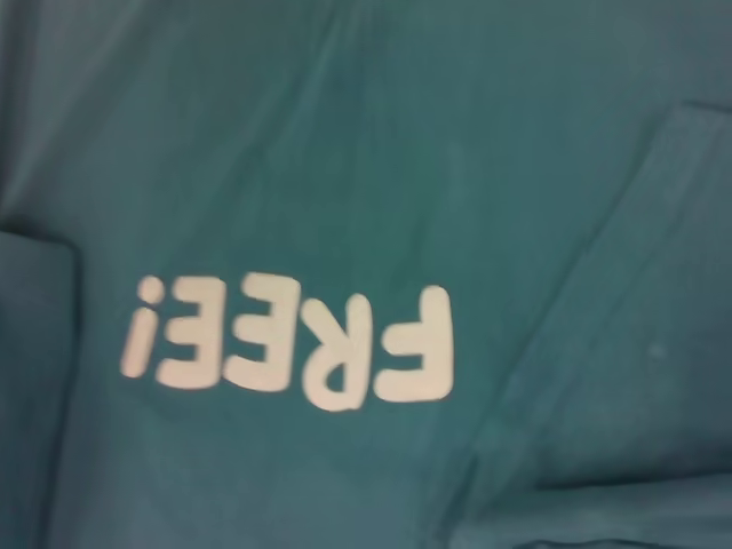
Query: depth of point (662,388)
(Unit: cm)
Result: 25
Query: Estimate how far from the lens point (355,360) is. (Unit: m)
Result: 0.31
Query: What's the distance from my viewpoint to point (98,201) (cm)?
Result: 39
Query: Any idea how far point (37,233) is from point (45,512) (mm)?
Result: 156
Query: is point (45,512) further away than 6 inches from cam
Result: yes
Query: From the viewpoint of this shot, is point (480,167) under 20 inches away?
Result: yes
